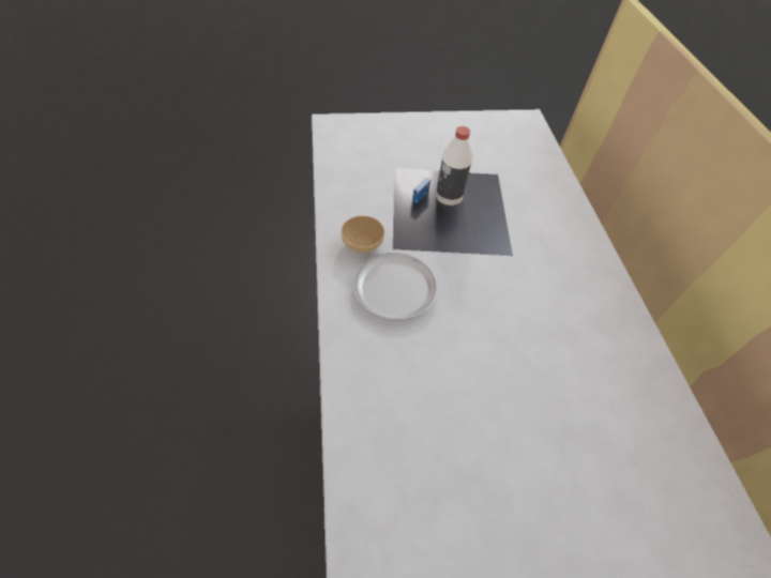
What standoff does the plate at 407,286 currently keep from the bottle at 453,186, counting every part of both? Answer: 0.19 m
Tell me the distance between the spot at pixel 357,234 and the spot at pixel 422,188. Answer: 0.19 m
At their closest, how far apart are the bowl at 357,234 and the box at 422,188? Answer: 0.13 m
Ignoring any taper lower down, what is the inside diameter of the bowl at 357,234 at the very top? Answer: 0.08 m
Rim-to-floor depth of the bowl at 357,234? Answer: 0.04 m
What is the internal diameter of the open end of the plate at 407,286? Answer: 0.16 m
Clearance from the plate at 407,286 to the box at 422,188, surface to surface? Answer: 0.17 m
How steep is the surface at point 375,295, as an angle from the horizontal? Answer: 0°
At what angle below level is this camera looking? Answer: 54°
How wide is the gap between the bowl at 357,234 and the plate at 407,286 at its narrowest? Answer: 0.01 m
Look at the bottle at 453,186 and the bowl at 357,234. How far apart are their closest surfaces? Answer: 0.18 m
